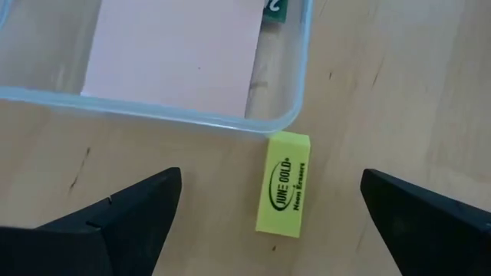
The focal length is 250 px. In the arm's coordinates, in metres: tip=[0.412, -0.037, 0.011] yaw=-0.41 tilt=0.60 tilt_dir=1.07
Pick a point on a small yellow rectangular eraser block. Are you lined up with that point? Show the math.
Small yellow rectangular eraser block: at (284, 183)
Where the gripper would land if lowered vertically: (267, 185)
Offset right in the image ≈ 0.008 m
Offset up in the image ≈ 0.001 m
Image right, in the arm's axes = (cos(yaw), sin(yaw)) = (cos(-0.41), sin(-0.41)) = (0.917, -0.399)
Image up, in the arm's axes = (-sin(yaw), cos(yaw)) = (0.399, 0.917)
Move = offset right × image right + offset up × image up = 0.008 × (0.917, -0.399) + 0.001 × (0.399, 0.917) = (0.008, -0.002) m
New position = tip + move = (0.412, -0.037) + (0.008, -0.002) = (0.420, -0.039) m
Distance to move = √(0.008² + (-0.002)²) = 0.008 m
Lined up (within 0.02 m)? 0.008 < 0.02, so yes
